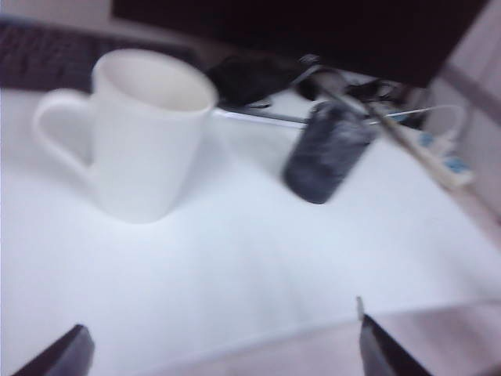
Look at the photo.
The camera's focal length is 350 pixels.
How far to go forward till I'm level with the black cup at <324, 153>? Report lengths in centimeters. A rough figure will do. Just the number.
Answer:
29
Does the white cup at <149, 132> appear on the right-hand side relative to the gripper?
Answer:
no
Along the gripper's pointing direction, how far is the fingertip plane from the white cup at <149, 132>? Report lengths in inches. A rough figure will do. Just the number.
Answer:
7
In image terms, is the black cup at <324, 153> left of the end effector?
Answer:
no
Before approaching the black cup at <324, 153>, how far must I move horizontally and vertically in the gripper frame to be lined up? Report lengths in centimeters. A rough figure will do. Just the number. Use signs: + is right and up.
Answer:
[8, -7]
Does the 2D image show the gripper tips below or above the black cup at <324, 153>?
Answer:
below
